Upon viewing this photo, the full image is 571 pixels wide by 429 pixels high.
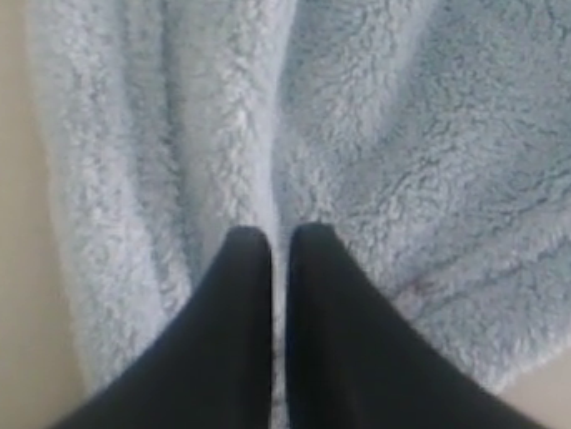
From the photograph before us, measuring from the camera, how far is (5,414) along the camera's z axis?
155mm

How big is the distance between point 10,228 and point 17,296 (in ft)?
0.041

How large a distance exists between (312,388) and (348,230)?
0.069 metres

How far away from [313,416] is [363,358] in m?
0.011

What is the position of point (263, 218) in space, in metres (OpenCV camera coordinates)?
(-0.004, 0.001, 0.153)

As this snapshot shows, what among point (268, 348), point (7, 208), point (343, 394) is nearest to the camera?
point (343, 394)

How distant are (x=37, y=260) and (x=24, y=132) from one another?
2.4 centimetres

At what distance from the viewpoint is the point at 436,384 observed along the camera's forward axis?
0.252 ft

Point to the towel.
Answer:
[448, 44]

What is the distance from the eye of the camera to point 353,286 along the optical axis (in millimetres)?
98

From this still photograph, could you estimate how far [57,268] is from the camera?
0.155 meters

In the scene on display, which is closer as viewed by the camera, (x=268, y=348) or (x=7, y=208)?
(x=268, y=348)

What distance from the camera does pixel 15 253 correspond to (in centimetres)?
15.3

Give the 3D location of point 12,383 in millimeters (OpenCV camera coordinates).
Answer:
(-50, 30, 155)

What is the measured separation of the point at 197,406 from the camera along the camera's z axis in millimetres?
72

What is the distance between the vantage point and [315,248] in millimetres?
108

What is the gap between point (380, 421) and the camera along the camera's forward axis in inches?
2.73
